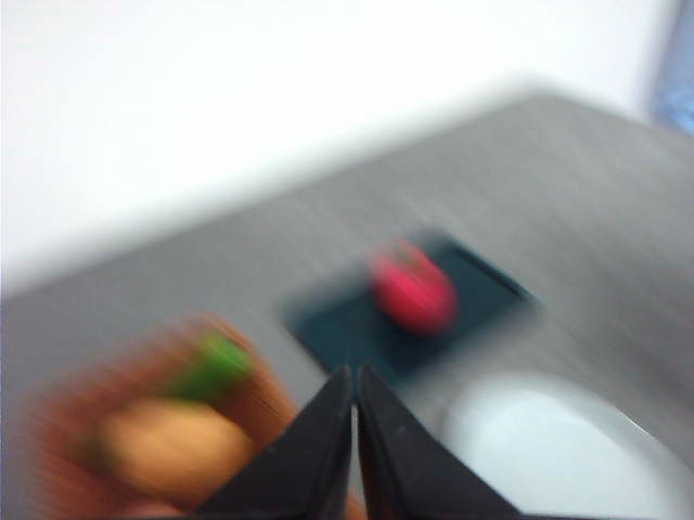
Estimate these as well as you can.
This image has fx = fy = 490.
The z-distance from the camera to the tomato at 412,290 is 0.55 m.
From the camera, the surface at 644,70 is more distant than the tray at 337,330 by 0.59 m.
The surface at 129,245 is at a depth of 0.67 m.
